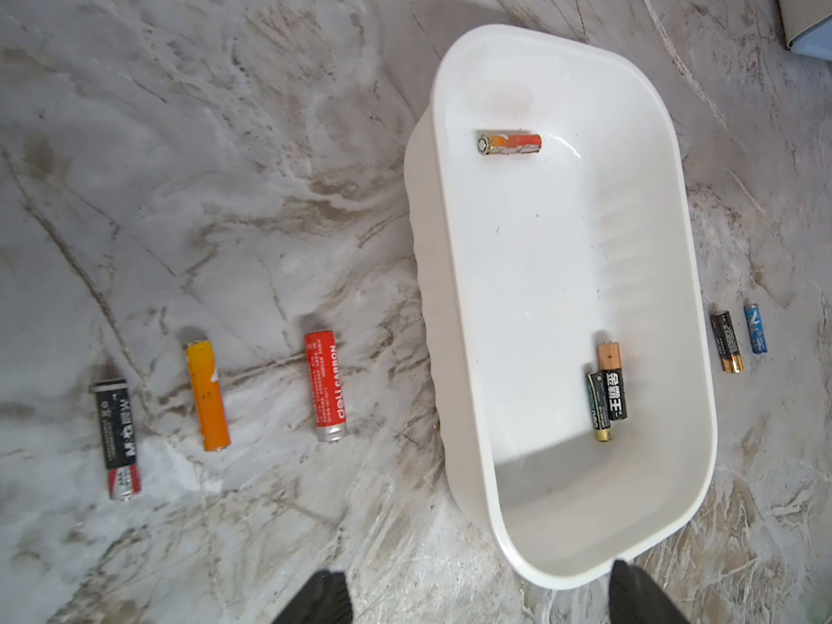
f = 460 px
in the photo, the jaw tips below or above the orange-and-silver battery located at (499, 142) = below
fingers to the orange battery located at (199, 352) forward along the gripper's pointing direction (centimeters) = 10
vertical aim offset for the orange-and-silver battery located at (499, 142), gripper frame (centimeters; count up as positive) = +6
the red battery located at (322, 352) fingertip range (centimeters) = 14
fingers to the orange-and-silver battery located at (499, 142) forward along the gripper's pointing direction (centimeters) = 24
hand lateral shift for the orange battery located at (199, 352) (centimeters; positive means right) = -12
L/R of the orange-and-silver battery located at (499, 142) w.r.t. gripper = right
